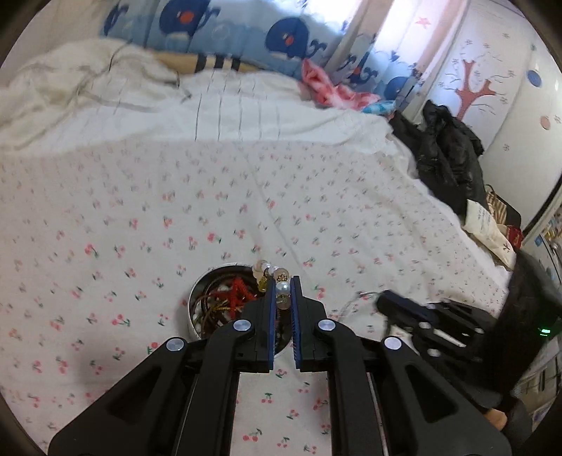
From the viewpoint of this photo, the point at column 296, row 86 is 77.6 centimetres away.
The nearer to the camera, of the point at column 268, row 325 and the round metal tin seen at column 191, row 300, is the point at column 268, row 325.
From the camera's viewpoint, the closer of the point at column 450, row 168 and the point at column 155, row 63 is the point at column 155, row 63.
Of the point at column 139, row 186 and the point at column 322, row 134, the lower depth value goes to the point at column 139, row 186.
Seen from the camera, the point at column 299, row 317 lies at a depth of 8.8 centimetres.
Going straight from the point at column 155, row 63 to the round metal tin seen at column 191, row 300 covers 80.9 centimetres.
